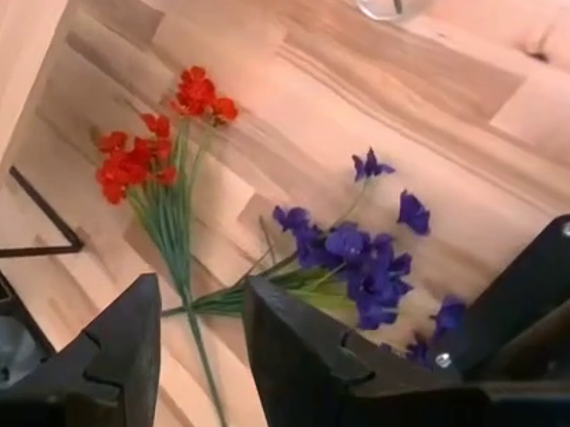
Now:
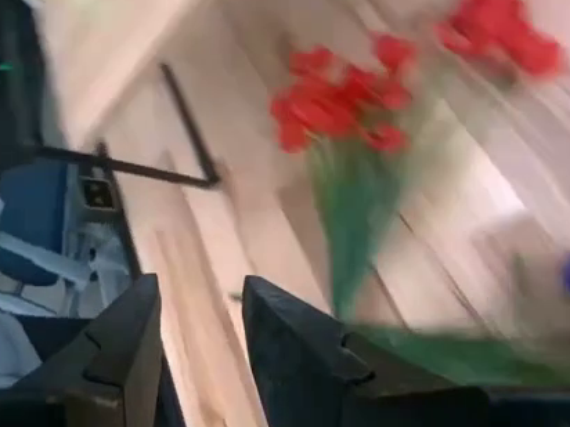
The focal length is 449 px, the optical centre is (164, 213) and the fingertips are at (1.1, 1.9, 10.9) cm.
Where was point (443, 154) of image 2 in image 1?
[202, 173]
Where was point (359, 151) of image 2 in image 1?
[156, 188]
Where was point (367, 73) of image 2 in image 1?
[146, 140]
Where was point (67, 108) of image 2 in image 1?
out of view
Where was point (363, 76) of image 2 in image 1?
[144, 142]
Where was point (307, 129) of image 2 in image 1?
[123, 185]
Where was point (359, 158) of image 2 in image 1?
[158, 192]
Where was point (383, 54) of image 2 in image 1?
[151, 126]
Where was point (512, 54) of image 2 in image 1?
[216, 109]
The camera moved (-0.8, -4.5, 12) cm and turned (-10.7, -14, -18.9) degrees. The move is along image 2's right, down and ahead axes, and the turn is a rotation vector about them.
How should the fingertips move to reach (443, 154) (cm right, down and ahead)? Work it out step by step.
Same point in image 1: (202, 173)
Lens distortion: small
With the camera's turn undone = (202, 173) rotated by (10.7, 14, 18.9) degrees = (345, 118)
Disparity in x = 345 - 443 = -98 px
Pixels from centre = 345 - 164 = 181 px
Depth = (focal length * move right - pixels from centre * move ahead) / disparity = (449 * (-0.8) - 181 * 12) / (-98) = (-359.2 - 2172) / (-98) = -2531.2 / (-98) = 25.8 cm
Right of the camera ~ 16.2 cm
Down from the camera ~ -3.5 cm
From the fingertips = (right, down, depth) - fingertips = (16.2, -3.5, 25.8) - (1.1, 1.9, 10.9) = (15.1, -5.4, 14.9) cm
Between the fingers? no
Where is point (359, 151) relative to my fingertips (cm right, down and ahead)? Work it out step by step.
Same point in image 1: (156, 188)
Lens distortion: small
With the camera's turn undone = (156, 188) rotated by (10.7, 14, 18.9) degrees = (291, 119)
Disparity in x = 291 - 359 = -68 px
Pixels from centre = 291 - 164 = 127 px
Depth = (focal length * move right - pixels from centre * move ahead) / disparity = (449 * (-0.8) - 127 * 12) / (-68) = (-359.2 - 1524) / (-68) = -1883.2 / (-68) = 27.7 cm
Right of the camera = (x - centre x) * depth / focal length = (359 - 164) * 27.7 / 449 = 12.0 cm
Down from the camera = (y - centre y) * depth / focal length = (151 - 213) * 27.7 / 449 = -3.8 cm
From the fingertips = (right, down, depth) - fingertips = (12.0, -3.8, 27.7) - (1.1, 1.9, 10.9) = (10.9, -5.7, 16.8) cm
Between the fingers? no
